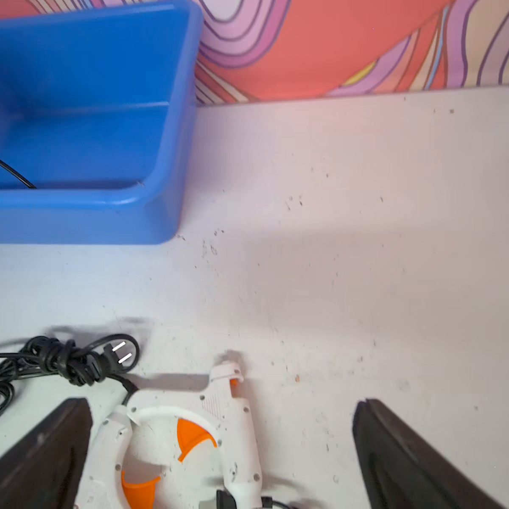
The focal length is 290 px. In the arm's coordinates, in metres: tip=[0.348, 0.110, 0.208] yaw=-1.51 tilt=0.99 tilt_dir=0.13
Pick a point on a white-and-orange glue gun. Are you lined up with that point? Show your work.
White-and-orange glue gun: pixel (233, 422)
Going straight down, the gripper lands at: (250, 425)
Offset right in the image: about -0.016 m
Offset up in the image: about 0.002 m
Image right, in the arm's axes = (cos(yaw), sin(yaw)) = (cos(-1.51), sin(-1.51)) = (0.061, -0.998)
Image up, in the arm's axes = (-sin(yaw), cos(yaw)) = (0.998, 0.061)
Move = offset right * image right + offset up * image up = -0.016 * (0.061, -0.998) + 0.002 * (0.998, 0.061) = (0.001, 0.016) m
Goal = tip + move = (0.348, 0.110) + (0.001, 0.016) = (0.349, 0.126) m
Distance to move = sqrt(0.001^2 + 0.016^2) = 0.016 m
Lined up (within 0.02 m)? 0.016 < 0.02, so yes
